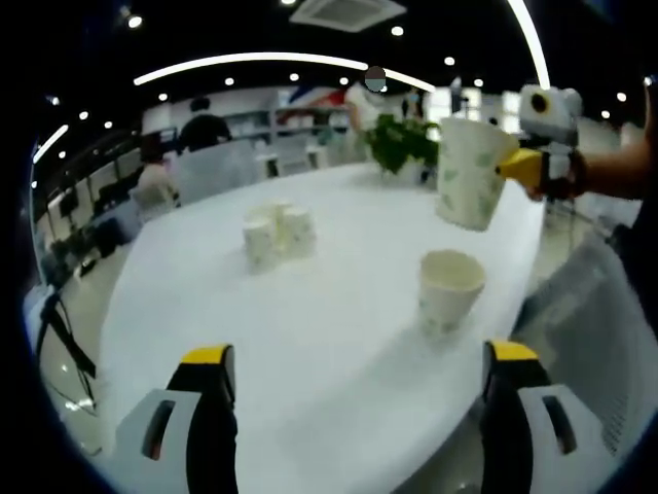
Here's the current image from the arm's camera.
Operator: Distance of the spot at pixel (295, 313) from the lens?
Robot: It's about 0.280 m away.
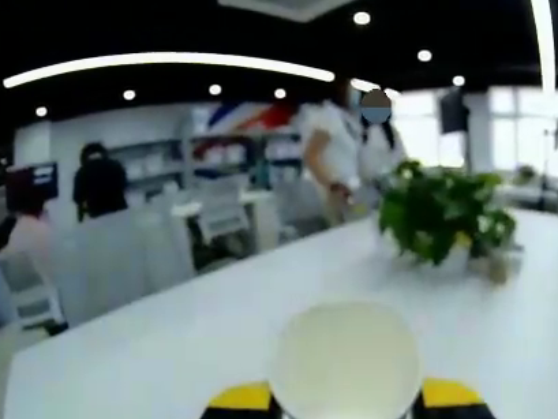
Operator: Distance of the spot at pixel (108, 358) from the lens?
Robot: It's about 0.480 m away.
